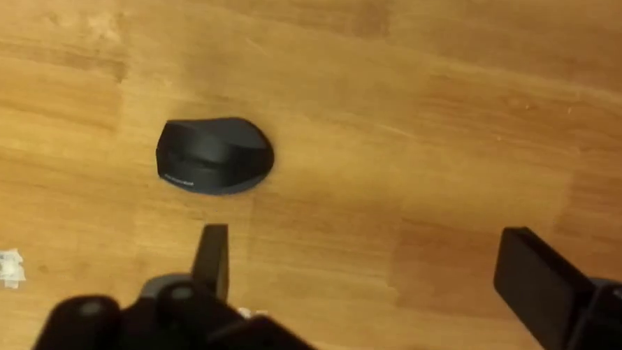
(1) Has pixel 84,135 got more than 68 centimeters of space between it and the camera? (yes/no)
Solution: no
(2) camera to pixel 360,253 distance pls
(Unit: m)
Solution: Maybe 0.507 meters.
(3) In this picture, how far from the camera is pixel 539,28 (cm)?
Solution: About 46.1 centimeters.
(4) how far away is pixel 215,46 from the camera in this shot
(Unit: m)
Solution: Looks like 0.434 meters.
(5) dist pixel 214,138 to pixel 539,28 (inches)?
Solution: Around 11.5 inches.
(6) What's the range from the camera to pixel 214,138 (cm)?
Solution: 42.6 centimeters, roughly.
